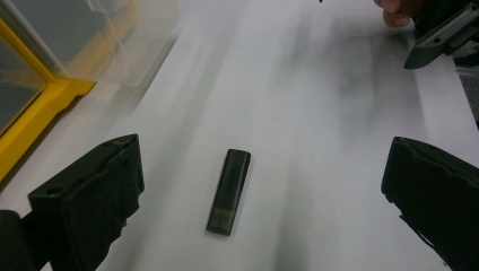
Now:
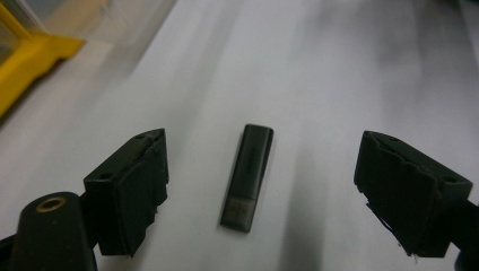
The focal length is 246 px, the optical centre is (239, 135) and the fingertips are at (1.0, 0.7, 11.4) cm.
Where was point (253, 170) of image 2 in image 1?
[233, 186]
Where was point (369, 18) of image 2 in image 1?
[334, 55]
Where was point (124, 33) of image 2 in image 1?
[129, 74]
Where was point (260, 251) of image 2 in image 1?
[242, 252]
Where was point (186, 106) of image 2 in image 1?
[181, 135]
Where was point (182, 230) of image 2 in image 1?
[177, 235]
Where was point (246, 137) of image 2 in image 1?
[228, 159]
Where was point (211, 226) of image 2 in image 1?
[200, 231]
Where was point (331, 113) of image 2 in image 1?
[300, 138]
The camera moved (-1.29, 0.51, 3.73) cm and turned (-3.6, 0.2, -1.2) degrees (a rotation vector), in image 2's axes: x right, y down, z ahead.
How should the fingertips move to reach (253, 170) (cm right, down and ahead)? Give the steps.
Match in image 1: (233, 186)
Lens distortion: small
With the camera's turn undone = (233, 186) rotated by (3.6, -0.2, 1.2) degrees = (231, 170)
Shift in x = 231 − 253 = -22 px
Pixels from centre = 231 − 239 = -8 px
Depth = (focal length × move right − pixels from centre × move ahead) ÷ shift = (246 × (-1.29) − (-8) × 3.73) ÷ (-22) = (-317.34 − (-29.84)) ÷ (-22) = -287.5 ÷ (-22) = 13.1 cm
Right of the camera = (x − centre x) × depth ÷ focal length = (253 − 239) × 13.1 ÷ 246 = 0.7 cm
Down from the camera = (y − centre y) × depth ÷ focal length = (170 − 135) × 13.1 ÷ 246 = 1.9 cm
Offset = (right, down, depth) − fingertips = (0.7, 1.9, 13.1) − (1.0, 0.7, 11.4) = (-0.3, 1.2, 1.7) cm
Between the fingers? maybe
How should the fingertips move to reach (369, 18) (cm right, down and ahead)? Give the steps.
Match in image 1: (334, 55)
Lens distortion: small
With the camera's turn undone = (334, 55) rotated by (3.6, -0.2, 1.2) degrees = (337, 40)
Shift in x = 337 − 369 = -32 px
Pixels from centre = 337 − 239 = 98 px
Depth = (focal length × move right − pixels from centre × move ahead) ÷ shift = (246 × (-1.29) − 98 × 3.73) ÷ (-32) = (-317.34 − 365.54) ÷ (-32) = -682.88 ÷ (-32) = 21.3 cm
Right of the camera ≈ 11.4 cm
Down from the camera ≈ -10.3 cm
Offset = (right, down, depth) − fingertips = (11.4, -10.3, 21.3) − (1.0, 0.7, 11.4) = (10.4, -11.0, 9.9) cm
Between the fingers? no
